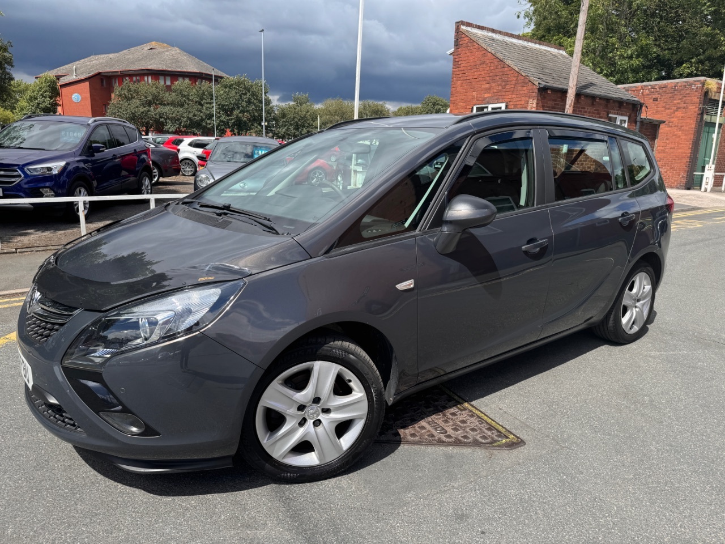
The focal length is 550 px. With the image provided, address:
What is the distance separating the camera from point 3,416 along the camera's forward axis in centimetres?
320

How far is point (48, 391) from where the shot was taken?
2.38 meters

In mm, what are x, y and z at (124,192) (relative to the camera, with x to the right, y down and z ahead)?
(-4792, -1590, 11133)

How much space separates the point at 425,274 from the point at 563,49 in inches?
957

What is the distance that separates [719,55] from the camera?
36.0 metres

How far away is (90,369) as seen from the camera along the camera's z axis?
2.22 m

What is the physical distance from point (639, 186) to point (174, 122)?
6261 cm

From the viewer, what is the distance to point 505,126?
341cm

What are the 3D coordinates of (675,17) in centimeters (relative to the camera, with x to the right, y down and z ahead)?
(2123, -1723, 3753)

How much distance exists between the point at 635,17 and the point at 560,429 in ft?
138

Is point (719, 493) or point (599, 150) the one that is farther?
point (599, 150)

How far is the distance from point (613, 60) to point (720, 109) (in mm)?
12331

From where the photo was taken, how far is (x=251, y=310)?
232 centimetres

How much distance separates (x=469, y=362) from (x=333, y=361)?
106 centimetres

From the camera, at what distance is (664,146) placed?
2552cm

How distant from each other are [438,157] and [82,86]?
261 feet

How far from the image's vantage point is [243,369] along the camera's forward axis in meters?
2.31

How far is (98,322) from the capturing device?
7.47ft

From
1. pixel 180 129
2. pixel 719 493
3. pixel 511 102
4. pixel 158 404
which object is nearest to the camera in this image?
pixel 158 404

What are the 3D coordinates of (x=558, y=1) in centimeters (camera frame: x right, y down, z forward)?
(1330, -1834, 3759)

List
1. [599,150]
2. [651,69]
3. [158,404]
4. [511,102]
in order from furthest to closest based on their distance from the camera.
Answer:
[651,69] > [511,102] > [599,150] > [158,404]

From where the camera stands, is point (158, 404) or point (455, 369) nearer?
point (158, 404)

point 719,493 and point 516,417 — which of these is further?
point 516,417
